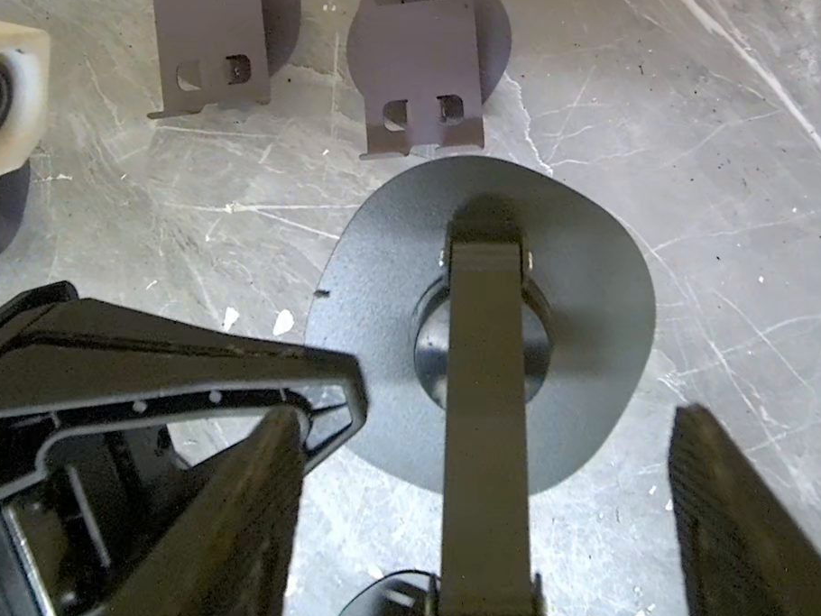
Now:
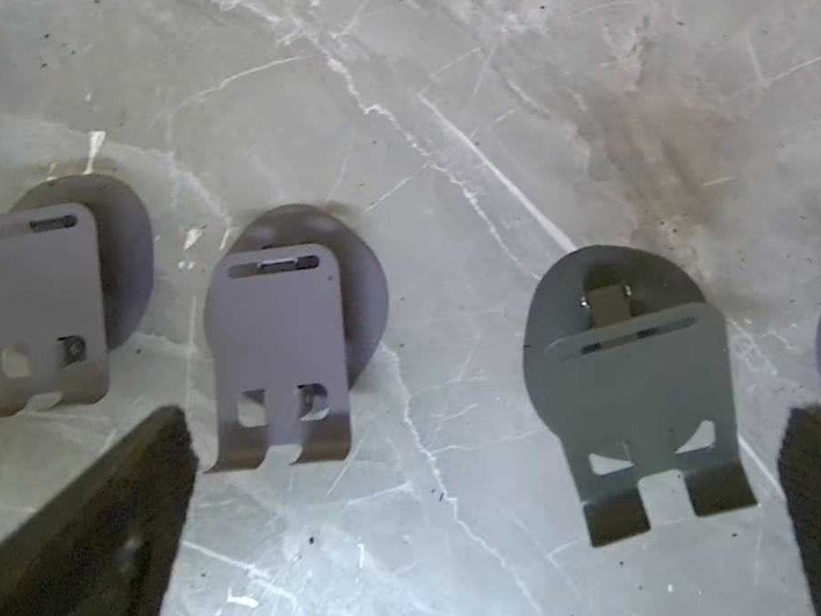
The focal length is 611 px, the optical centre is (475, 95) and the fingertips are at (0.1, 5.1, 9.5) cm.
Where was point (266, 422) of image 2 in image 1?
[408, 127]
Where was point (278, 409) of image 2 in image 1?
[419, 115]
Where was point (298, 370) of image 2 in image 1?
[437, 83]
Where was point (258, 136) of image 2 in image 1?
out of view
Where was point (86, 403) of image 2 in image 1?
[252, 110]
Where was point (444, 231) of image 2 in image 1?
out of view
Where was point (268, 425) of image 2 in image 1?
[410, 129]
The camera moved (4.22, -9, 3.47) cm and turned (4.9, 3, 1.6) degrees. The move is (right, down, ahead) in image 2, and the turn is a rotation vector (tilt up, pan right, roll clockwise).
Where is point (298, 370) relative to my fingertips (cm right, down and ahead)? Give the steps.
Match in image 1: (437, 83)
Lens distortion: small, but non-square pixels can throw off triangulation
Estimated depth ~ 26.4 cm
Right of the camera ~ -7.7 cm
Down from the camera ~ 11.1 cm
From the fingertips = (right, down, depth) - fingertips = (-7.7, 11.1, 26.4) - (0.1, 5.1, 9.5) = (-7.8, 6.0, 16.9) cm
Would closing now pinch that exact spot? no
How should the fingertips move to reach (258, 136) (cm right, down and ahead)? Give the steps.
Match in image 1: out of view, so can't triangulate
Estimated depth ~ 30.0 cm
Right of the camera = (x - centre x) * depth / focal length = (258 - 475) * 30.0 / 611 = -10.7 cm
Down from the camera = (y - centre y) * depth / focal length = (136 - 95) * 30.0 / 611 = 2.0 cm
From the fingertips = (right, down, depth) - fingertips = (-10.7, 2.0, 30.0) - (0.1, 5.1, 9.5) = (-10.8, -3.1, 20.5) cm
Would closing now pinch that exact spot? no
